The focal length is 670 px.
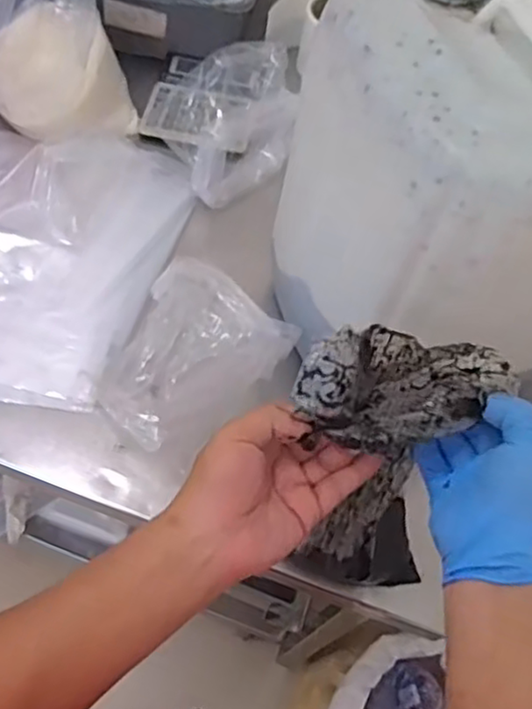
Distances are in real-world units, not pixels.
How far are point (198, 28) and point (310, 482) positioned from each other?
0.85 meters

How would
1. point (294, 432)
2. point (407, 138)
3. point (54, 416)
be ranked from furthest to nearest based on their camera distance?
point (54, 416) > point (407, 138) > point (294, 432)

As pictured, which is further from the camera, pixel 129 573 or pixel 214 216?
pixel 214 216

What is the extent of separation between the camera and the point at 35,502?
1277mm

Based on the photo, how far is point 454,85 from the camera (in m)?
0.48

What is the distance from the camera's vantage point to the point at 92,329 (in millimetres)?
764

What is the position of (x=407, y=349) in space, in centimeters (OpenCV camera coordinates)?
(9.1, -0.2, 46.1)

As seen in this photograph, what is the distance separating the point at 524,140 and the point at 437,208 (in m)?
0.07

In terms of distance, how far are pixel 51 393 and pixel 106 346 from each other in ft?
0.27

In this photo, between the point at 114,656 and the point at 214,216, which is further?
the point at 214,216

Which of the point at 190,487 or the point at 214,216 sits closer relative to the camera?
the point at 190,487

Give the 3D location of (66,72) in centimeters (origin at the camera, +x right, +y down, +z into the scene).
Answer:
(-25.1, -34.6, 83.2)

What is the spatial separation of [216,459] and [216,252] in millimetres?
508

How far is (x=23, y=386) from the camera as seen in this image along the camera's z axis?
72.9 centimetres

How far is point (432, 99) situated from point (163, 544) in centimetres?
33.9

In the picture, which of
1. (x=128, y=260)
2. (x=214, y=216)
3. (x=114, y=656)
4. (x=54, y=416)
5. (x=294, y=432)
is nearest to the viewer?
(x=114, y=656)

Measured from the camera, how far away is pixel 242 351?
664 mm

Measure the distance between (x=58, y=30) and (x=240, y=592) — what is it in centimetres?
107.5

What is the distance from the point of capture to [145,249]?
32.02 inches

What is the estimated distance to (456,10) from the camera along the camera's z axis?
57.5cm

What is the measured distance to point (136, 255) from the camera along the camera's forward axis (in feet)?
2.63

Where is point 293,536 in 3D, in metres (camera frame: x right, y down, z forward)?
(0.015, 0.115, 0.416)

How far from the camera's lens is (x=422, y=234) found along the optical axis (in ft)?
1.61
